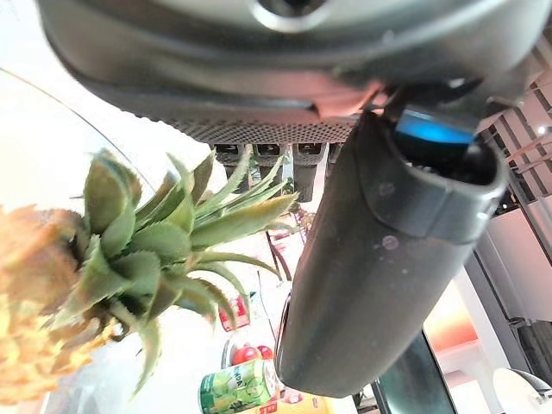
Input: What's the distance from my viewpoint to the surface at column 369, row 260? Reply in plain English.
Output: I'd say 0.06 m.
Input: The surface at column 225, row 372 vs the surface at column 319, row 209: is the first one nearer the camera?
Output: No
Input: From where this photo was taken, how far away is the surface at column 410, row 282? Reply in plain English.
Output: About 0.06 m from the camera.
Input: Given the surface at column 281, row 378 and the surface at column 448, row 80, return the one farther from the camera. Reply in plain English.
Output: The surface at column 281, row 378, I'd say.
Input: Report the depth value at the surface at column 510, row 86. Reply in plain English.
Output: Somewhere near 0.05 m.
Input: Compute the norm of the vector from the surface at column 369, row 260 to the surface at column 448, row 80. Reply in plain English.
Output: Roughly 0.04 m.
